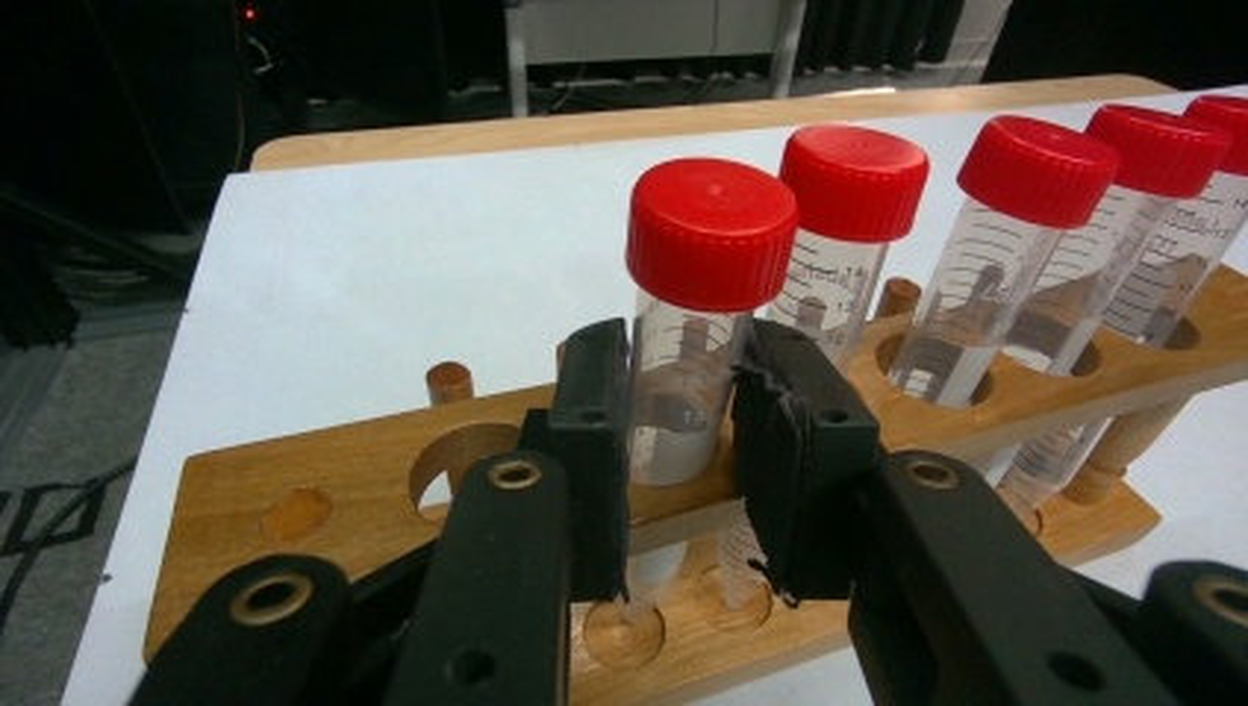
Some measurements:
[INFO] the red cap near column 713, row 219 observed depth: 6 cm
